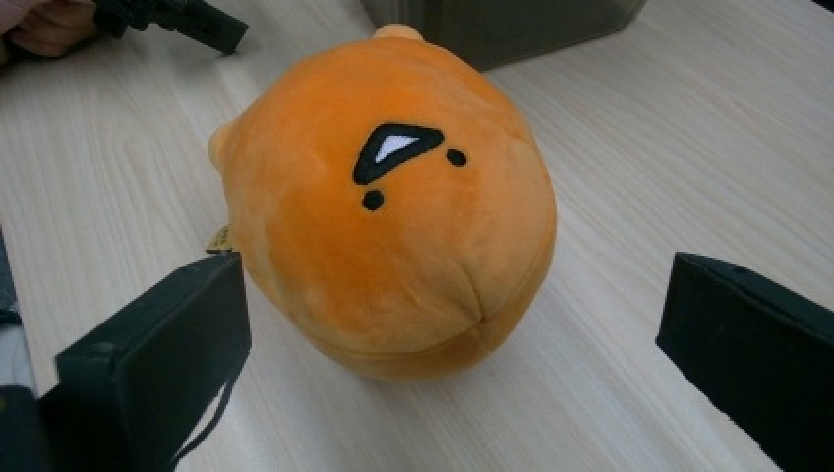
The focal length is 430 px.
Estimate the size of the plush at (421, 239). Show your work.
True span ≈ 11.7 cm
Edge pixels: (285, 75), (504, 338)
Span in pixels = sqrt((504 - 285)^2 + (338 - 75)^2) = 342 px
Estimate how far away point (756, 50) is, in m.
0.33
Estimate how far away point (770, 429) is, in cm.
6.7
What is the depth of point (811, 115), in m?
0.29
